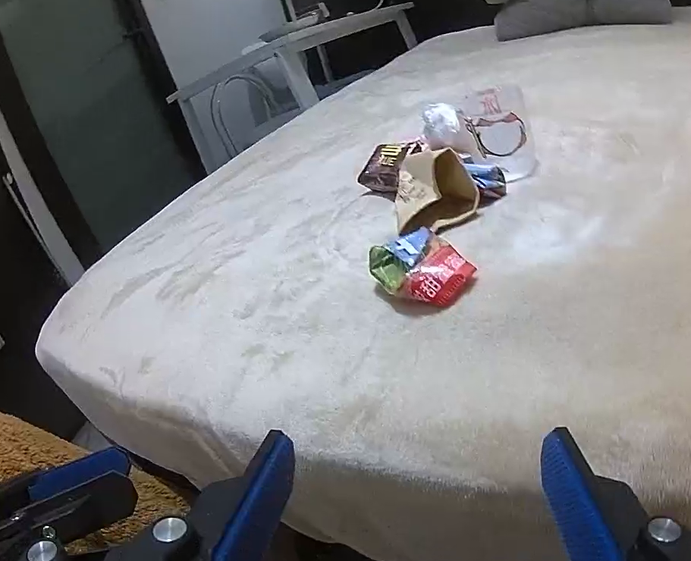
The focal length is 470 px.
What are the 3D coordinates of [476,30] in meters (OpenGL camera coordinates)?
(0.493, 1.034, -1.656)

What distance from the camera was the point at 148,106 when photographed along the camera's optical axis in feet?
5.16

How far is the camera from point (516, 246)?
0.30 meters

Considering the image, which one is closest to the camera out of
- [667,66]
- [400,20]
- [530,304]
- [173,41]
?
[530,304]

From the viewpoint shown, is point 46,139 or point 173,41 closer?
point 46,139

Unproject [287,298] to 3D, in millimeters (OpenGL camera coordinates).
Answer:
(-46, -14, -368)

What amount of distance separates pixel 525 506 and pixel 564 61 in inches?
32.12

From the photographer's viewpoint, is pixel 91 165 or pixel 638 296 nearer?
pixel 638 296

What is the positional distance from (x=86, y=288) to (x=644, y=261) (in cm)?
65.4

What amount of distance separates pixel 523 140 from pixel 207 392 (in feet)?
1.11

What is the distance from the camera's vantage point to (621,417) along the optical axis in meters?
0.18

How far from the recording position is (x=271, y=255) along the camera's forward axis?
0.43m

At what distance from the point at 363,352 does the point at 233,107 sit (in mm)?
1710

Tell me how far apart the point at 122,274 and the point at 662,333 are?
0.58 meters

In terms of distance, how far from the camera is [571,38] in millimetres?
1017

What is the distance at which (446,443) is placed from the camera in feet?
0.75

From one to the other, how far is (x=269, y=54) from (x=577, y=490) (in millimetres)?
1384

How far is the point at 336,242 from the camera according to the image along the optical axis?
40.4 cm

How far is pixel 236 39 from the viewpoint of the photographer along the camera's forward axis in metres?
1.92

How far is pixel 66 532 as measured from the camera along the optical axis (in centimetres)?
12.9

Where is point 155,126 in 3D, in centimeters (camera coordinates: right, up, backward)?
(-73.1, 59.0, -160.6)

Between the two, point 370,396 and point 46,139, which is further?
point 46,139

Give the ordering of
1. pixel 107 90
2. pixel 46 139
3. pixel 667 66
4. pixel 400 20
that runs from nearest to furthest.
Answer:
pixel 667 66
pixel 46 139
pixel 107 90
pixel 400 20
